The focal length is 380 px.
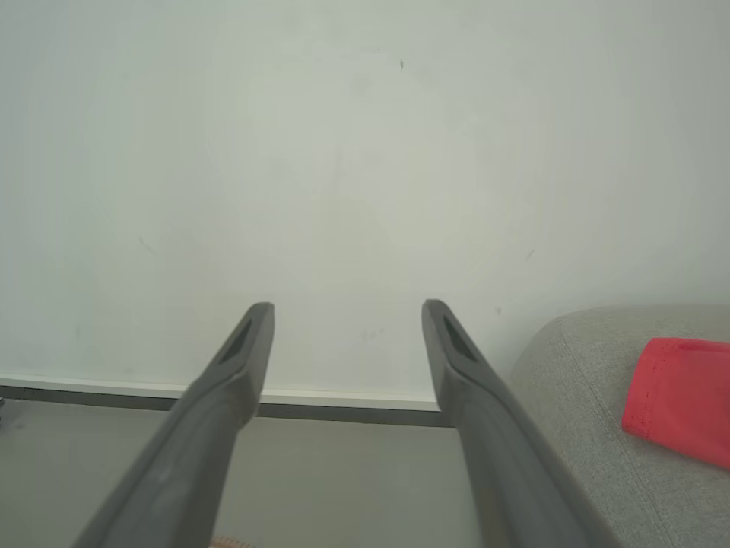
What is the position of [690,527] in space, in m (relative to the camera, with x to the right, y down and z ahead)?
(0.196, 0.151, 0.206)

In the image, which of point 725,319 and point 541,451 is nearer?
point 541,451

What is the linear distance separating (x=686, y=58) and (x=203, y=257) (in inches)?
25.10

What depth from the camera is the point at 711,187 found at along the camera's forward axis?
443 mm

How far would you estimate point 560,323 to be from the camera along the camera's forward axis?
16.40 inches

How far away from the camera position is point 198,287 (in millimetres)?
587

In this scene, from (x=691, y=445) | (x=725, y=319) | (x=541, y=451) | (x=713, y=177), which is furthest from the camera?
(x=713, y=177)

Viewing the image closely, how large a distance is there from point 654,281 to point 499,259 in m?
0.208

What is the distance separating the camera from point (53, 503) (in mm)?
546

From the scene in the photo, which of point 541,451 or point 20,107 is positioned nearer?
point 541,451

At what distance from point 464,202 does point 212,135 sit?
0.335 m

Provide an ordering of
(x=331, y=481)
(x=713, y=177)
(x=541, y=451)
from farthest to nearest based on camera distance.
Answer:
1. (x=331, y=481)
2. (x=713, y=177)
3. (x=541, y=451)

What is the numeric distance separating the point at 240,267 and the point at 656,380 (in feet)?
1.668

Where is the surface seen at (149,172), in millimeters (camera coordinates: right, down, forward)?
(-296, -140, 520)

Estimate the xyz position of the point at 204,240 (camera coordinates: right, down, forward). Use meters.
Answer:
(-0.236, -0.048, 0.553)

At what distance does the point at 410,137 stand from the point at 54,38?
45.8cm

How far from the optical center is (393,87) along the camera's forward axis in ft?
1.466

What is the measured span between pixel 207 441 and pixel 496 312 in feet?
1.722

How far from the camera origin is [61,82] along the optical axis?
0.486m

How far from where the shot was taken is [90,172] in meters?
0.531

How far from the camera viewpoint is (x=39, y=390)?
0.720 metres

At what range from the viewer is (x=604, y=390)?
1.026 feet

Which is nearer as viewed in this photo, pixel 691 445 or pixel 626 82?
pixel 691 445
